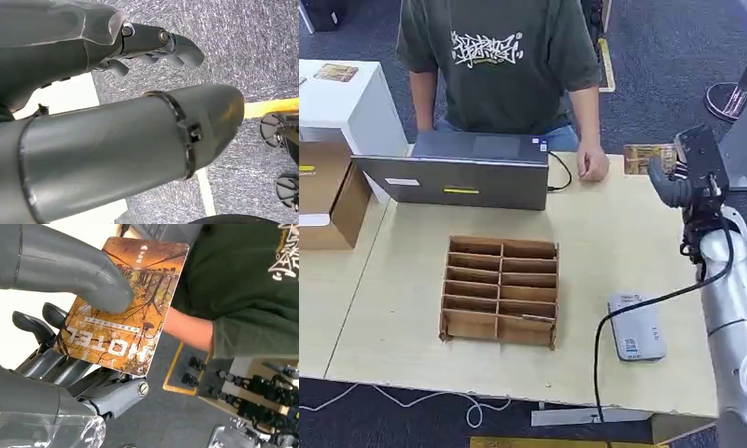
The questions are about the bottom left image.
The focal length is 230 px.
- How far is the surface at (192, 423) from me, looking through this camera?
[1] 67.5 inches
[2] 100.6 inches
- 2
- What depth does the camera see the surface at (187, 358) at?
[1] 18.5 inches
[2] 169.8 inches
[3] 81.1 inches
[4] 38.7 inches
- 3
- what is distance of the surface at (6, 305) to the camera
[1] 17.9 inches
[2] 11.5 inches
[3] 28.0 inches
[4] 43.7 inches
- 2
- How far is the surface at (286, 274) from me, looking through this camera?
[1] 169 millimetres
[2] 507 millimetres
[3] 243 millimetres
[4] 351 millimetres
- 2
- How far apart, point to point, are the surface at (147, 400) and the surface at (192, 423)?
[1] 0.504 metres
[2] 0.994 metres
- 2
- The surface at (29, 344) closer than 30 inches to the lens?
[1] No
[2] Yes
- 2
